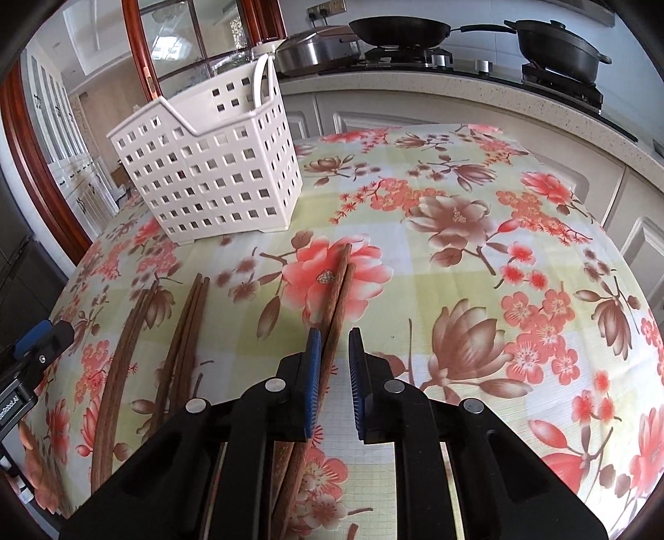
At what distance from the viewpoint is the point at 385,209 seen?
0.221m

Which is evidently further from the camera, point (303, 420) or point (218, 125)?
point (218, 125)

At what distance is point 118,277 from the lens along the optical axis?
238 mm

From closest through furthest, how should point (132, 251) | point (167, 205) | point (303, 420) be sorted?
point (303, 420)
point (167, 205)
point (132, 251)

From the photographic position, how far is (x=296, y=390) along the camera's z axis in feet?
0.246

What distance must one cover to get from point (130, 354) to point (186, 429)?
0.169 metres

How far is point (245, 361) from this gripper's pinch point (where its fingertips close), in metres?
0.059

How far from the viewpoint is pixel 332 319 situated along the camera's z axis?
155mm

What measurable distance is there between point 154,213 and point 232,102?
0.135 meters

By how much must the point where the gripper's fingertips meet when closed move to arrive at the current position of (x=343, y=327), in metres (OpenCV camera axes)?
(0.005, -0.005, 0.021)

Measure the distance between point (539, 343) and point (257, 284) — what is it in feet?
0.648

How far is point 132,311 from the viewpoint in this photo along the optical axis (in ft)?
0.629

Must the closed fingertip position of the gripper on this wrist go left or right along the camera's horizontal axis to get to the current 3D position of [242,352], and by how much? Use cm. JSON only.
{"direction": "left", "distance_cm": 5.8}

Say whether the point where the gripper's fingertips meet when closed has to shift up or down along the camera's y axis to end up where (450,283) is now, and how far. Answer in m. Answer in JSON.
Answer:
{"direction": "up", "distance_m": 0.031}

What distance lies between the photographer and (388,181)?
0.254 m

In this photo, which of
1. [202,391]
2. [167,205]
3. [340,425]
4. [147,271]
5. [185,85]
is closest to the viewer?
[340,425]

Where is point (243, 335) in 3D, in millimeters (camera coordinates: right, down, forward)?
(-59, 40, 158)

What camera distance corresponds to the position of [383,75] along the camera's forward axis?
395mm

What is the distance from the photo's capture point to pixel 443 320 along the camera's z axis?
0.141 m

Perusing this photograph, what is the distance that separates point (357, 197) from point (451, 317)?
149 millimetres

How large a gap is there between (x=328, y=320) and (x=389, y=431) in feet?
0.317

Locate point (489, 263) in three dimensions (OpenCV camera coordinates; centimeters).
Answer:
(11.3, -0.8, 16.1)

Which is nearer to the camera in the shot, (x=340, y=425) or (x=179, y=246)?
(x=340, y=425)

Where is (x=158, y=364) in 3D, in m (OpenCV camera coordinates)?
(-0.131, 0.067, 0.150)

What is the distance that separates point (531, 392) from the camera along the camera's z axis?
0.322ft

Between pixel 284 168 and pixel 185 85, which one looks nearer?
pixel 284 168

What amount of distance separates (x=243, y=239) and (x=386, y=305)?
146 mm
